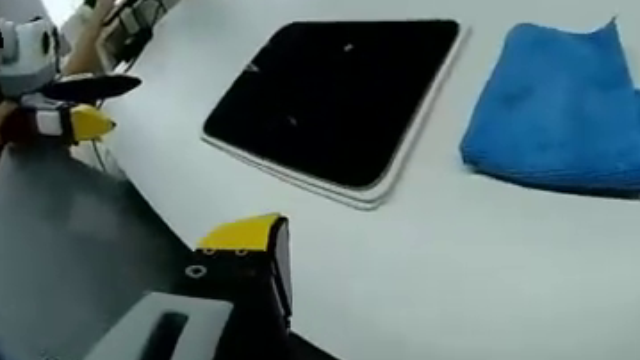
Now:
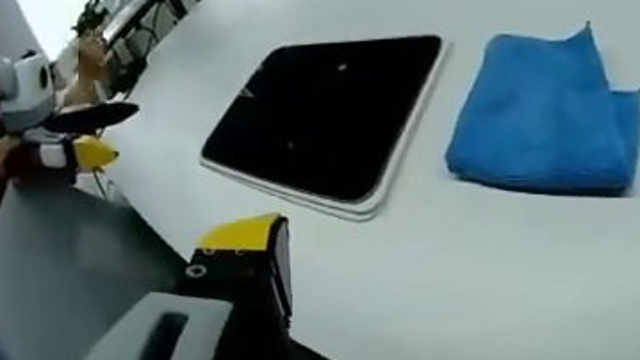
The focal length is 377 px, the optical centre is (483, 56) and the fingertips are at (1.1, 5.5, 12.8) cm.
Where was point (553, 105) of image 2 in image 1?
[573, 101]
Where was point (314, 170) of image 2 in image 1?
[320, 152]
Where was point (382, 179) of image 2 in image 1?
[391, 166]
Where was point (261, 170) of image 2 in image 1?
[264, 149]
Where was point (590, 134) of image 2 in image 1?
[611, 133]
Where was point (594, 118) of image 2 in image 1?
[616, 117]
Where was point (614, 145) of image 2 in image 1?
[635, 145]
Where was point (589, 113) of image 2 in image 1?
[610, 111]
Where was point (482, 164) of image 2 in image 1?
[497, 158]
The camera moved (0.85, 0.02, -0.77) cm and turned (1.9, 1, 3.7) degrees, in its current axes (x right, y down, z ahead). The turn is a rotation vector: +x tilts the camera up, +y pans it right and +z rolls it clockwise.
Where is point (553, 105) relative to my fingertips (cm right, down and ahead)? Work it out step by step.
Same point in image 1: (573, 101)
Lens distortion: small
Without the rotation = (573, 101) rotated by (-1.9, -1, -3.7) degrees = (570, 108)
Parallax in x = 570 − 553 = 17 px
Pixels from centre = 570 − 483 = 87 px
Depth = (focal length × move right − pixels from centre × move ahead) ÷ parallax = (377 × 0.85 − 87 × (-0.77)) ÷ 17 = (320.45 − (-66.99)) ÷ 17 = 387.44 ÷ 17 = 22.8 cm
Right of the camera ≈ 4.3 cm
Down from the camera ≈ 3.1 cm
From the fingertips = (right, down, depth) − fingertips = (4.3, 3.1, 22.8) − (1.1, 5.5, 12.8) = (3.2, -2.4, 10.0) cm
Between the fingers? no
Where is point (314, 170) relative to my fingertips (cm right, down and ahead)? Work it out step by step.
Same point in image 1: (320, 152)
Lens distortion: too large to triangulate
Depth ≈ 23.3 cm
Right of the camera ≈ -11.7 cm
Down from the camera ≈ 7.9 cm
From the fingertips = (right, down, depth) − fingertips = (-11.7, 7.9, 23.3) − (1.1, 5.5, 12.8) = (-12.8, 2.4, 10.5) cm
Between the fingers? no
